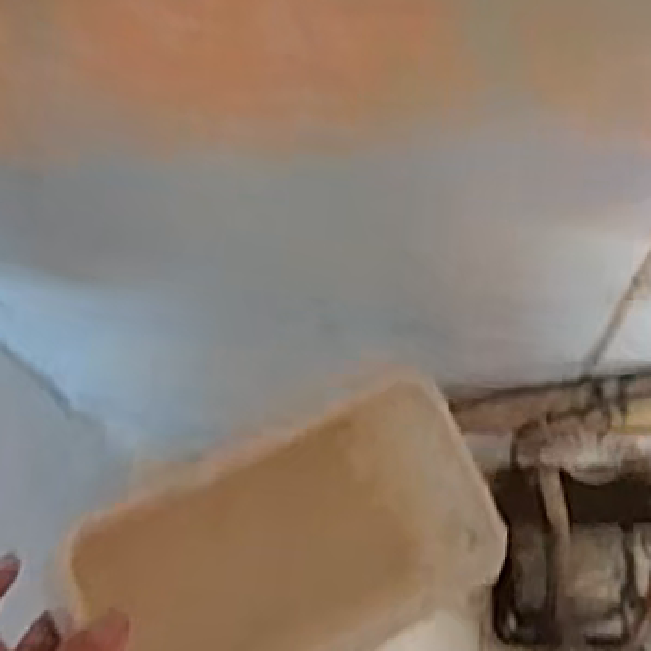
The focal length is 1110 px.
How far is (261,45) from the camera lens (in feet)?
2.12

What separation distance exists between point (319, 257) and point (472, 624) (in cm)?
74.9

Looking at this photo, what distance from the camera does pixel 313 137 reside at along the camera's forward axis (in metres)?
0.75

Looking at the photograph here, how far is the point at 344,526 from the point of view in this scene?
23.75 inches

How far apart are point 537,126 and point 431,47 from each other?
4.82 inches

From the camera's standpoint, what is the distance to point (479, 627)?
4.884 ft

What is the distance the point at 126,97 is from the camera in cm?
71.2

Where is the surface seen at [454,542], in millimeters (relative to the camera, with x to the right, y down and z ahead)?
(66, 111, 574)

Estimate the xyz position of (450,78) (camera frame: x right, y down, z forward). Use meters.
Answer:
(0.077, -0.152, 0.671)

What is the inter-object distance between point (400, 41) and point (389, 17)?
0.03 metres

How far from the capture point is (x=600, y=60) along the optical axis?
0.64 m

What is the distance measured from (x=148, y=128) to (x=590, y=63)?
29.5 centimetres

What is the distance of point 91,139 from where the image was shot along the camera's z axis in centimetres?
76.9

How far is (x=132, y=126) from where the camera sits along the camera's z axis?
747mm

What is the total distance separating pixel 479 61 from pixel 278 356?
42.6cm

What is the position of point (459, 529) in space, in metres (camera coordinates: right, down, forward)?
(0.069, 0.104, 0.570)

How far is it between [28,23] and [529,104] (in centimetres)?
30.5

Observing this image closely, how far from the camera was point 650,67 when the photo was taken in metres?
0.64
